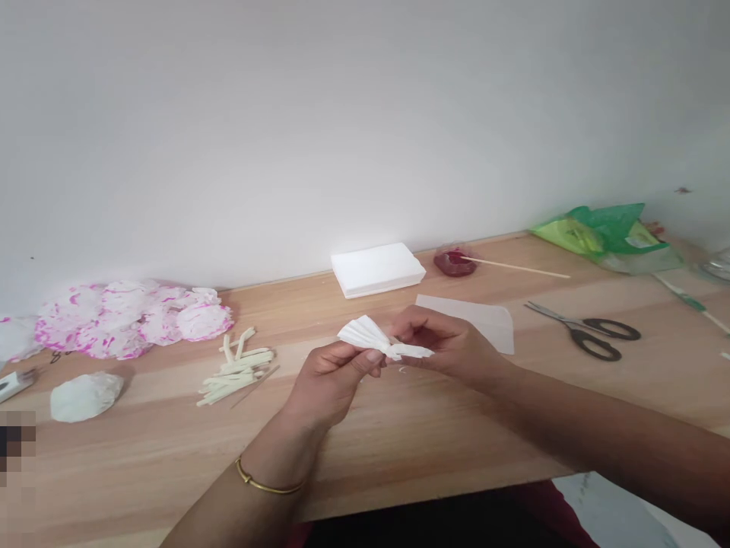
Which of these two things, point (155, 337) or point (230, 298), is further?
point (230, 298)

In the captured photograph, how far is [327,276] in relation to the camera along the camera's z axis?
0.45 meters

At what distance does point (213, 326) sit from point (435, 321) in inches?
12.71

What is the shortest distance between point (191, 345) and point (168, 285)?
14.2 cm

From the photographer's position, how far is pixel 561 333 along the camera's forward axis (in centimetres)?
37.8

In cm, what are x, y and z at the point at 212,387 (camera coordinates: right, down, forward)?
(-21.2, 21.1, 30.5)

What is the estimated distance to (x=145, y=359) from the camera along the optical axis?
342 mm

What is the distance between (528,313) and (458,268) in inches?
4.91

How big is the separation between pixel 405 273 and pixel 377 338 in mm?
183

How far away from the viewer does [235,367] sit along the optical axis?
322 millimetres

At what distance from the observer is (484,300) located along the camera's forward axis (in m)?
0.42

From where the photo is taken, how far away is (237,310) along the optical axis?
1.335 feet

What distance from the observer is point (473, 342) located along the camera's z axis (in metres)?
0.24

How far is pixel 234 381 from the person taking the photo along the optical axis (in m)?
0.31

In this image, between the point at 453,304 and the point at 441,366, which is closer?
the point at 441,366

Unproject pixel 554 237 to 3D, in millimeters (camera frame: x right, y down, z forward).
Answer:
(322, -84, 489)

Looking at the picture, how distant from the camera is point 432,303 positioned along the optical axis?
412mm

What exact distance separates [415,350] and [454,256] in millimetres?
316

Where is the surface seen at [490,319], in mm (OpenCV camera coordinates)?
(179, 88, 393)

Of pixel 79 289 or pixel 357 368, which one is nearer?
pixel 357 368

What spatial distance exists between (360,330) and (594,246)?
45.0cm
